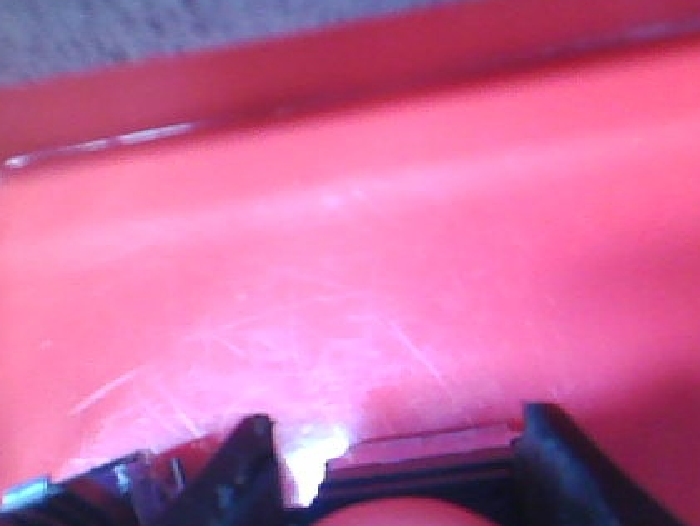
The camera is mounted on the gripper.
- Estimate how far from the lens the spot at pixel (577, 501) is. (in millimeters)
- Around 88 mm.
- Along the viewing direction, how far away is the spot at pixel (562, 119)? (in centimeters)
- Around 17.3 cm.
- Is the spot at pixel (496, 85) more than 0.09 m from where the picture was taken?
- Yes.
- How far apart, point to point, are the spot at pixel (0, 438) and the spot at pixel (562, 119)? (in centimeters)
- Around 13.9 cm.
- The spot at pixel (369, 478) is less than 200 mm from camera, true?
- Yes.
